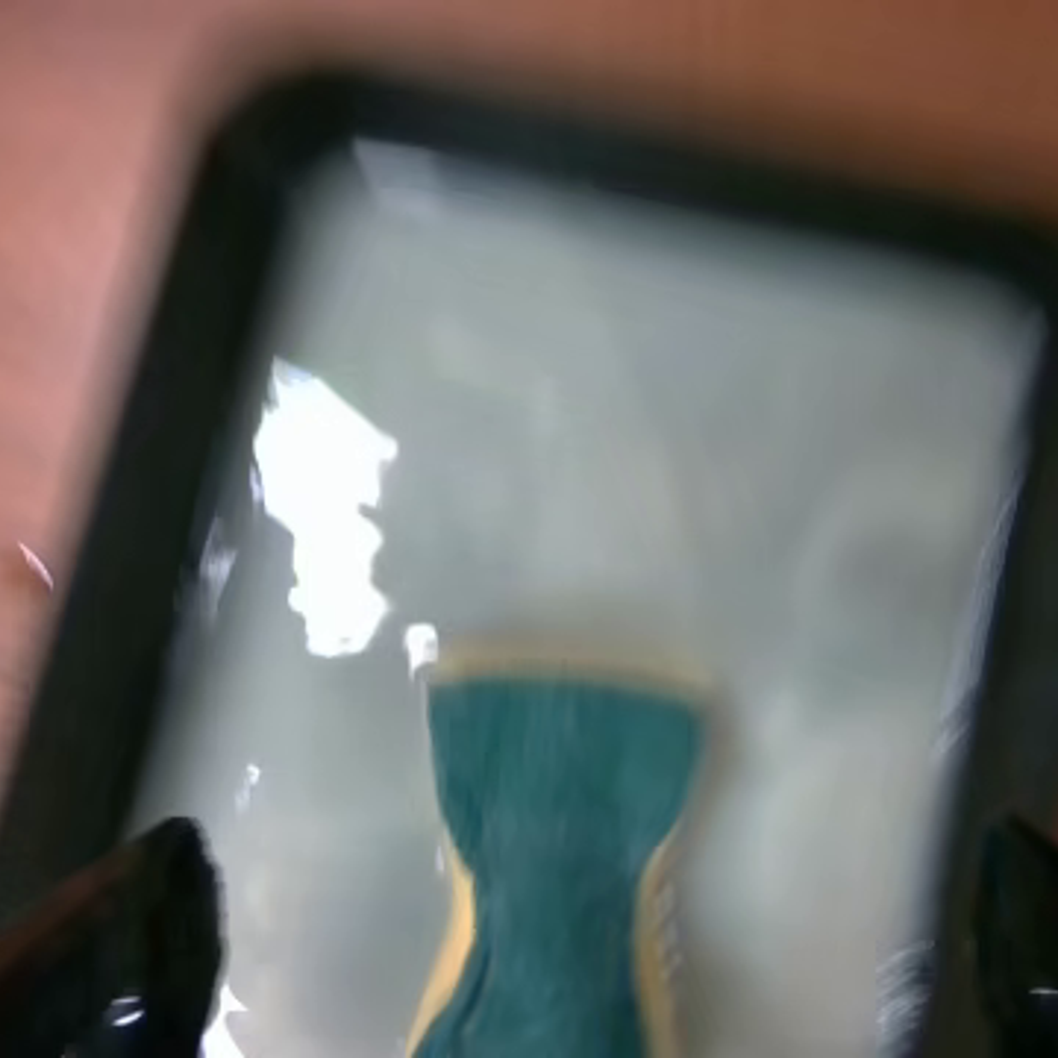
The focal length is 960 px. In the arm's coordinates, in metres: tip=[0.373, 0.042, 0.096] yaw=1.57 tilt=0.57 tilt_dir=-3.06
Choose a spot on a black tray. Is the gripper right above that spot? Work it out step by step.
Black tray: at (304, 116)
Spot straight below the gripper: (611, 762)
Offset right in the image ≈ -0.067 m
Offset up in the image ≈ 0.133 m
Image right, in the arm's axes = (cos(yaw), sin(yaw)) = (cos(1.57), sin(1.57)) = (0.001, 1.000)
Image up, in the arm's axes = (-sin(yaw), cos(yaw)) = (-1.000, 0.001)
Move = offset right × image right + offset up × image up = -0.067 × (0.001, 1.000) + 0.133 × (-1.000, 0.001) = (-0.133, -0.067) m
Goal = tip + move = (0.373, 0.042) + (-0.133, -0.067) = (0.240, -0.025) m
Length of the move = √((-0.133)² + (-0.067)²) = 0.149 m
Lined up (within 0.02 m)? 0.149 ≥ 0.02, so no
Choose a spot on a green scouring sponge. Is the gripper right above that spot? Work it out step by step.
Green scouring sponge: at (565, 736)
Spot straight below the gripper: (611, 762)
Offset right in the image ≈ -0.009 m
Offset up in the image ≈ 0.005 m
Image right, in the arm's axes = (cos(yaw), sin(yaw)) = (cos(1.57), sin(1.57)) = (0.001, 1.000)
Image up, in the arm's axes = (-sin(yaw), cos(yaw)) = (-1.000, 0.001)
Move = offset right × image right + offset up × image up = -0.009 × (0.001, 1.000) + 0.005 × (-1.000, 0.001) = (-0.005, -0.009) m
Goal = tip + move = (0.373, 0.042) + (-0.005, -0.009) = (0.368, 0.033) m
Length of the move = √((-0.005)² + (-0.009)²) = 0.010 m
Lined up (within 0.02 m)? 0.010 < 0.02, so yes
